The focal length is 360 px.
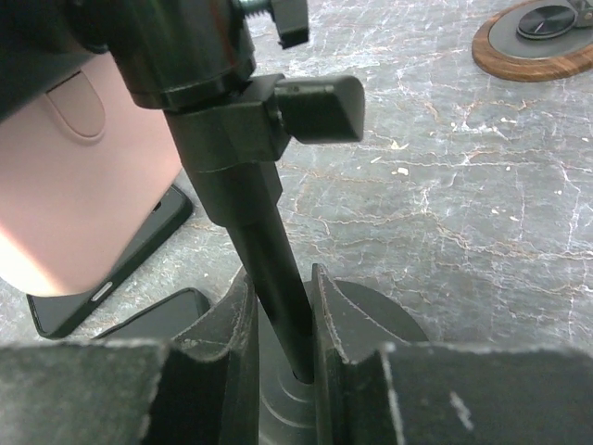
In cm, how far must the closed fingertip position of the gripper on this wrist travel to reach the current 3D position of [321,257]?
8.6

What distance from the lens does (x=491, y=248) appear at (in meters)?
0.197

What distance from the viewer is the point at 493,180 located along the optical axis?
0.719ft

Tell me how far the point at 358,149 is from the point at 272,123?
208 millimetres

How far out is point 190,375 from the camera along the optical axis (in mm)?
43

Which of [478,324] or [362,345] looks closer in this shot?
[362,345]

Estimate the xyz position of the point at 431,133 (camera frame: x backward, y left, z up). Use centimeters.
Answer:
(-25.7, -9.7, 6.4)

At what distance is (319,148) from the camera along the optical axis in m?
0.289

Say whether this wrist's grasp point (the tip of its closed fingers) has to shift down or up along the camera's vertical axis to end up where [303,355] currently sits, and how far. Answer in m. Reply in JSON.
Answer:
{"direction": "down", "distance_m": 0.031}

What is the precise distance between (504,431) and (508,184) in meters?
0.219

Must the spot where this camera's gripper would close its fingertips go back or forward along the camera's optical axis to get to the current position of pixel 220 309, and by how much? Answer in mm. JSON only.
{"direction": "back", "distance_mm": 52}

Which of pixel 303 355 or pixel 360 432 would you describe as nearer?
pixel 360 432

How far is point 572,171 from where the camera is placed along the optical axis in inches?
8.05

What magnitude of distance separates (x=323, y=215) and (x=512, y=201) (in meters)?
0.115

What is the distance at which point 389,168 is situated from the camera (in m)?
0.253

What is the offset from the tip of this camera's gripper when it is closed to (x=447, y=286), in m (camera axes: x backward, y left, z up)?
(-0.045, -0.084, -0.014)

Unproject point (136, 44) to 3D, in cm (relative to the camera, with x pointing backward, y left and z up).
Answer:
(-6.7, 3.0, 3.3)

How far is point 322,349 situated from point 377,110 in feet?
0.808

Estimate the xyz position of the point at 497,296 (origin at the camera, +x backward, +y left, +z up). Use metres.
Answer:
(-0.183, -0.103, -0.037)

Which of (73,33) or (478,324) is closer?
(73,33)

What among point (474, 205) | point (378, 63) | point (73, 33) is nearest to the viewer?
point (73, 33)

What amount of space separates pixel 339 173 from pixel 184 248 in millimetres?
131

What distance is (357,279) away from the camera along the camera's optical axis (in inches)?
8.46

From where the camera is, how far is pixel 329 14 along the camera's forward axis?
1.322 ft

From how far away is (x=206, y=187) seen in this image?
0.092m

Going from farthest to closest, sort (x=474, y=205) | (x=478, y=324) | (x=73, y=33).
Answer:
(x=474, y=205) → (x=478, y=324) → (x=73, y=33)

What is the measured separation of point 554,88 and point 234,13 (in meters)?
0.255
